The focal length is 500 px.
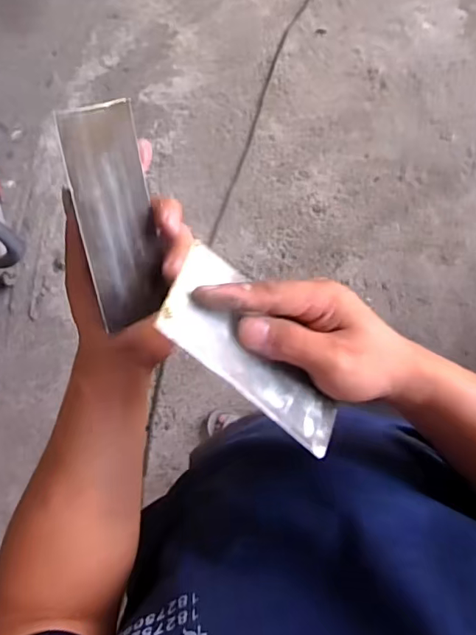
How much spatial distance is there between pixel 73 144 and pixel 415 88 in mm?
1392

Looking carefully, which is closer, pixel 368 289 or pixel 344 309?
pixel 344 309

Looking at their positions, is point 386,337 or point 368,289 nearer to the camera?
point 386,337

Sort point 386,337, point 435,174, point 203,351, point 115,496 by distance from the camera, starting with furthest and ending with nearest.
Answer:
point 435,174 > point 115,496 > point 386,337 > point 203,351

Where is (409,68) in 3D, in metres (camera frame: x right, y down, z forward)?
(0.482, -0.699, 1.417)

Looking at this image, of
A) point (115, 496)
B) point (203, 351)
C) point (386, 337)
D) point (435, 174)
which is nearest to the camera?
point (203, 351)

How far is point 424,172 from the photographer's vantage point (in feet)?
4.580

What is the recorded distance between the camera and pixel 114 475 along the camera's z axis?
361 mm

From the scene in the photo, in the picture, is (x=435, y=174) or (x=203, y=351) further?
(x=435, y=174)

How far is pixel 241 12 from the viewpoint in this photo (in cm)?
145.2

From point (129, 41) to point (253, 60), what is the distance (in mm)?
375

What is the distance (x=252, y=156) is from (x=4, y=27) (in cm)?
83.6

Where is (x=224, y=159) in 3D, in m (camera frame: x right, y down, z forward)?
(-0.039, -0.452, 1.441)

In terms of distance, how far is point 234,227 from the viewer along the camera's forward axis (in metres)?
1.411

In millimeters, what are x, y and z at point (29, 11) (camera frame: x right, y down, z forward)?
(-612, -897, 1478)

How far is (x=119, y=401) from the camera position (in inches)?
13.62

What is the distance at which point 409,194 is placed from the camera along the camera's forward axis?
140.1cm

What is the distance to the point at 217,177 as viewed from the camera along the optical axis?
56.56 inches

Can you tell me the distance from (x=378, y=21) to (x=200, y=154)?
621 mm

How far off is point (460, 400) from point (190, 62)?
55.68 inches

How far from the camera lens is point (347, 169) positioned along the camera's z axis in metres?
1.416

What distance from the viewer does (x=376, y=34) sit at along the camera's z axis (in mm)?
1416

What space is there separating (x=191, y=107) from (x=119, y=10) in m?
0.358
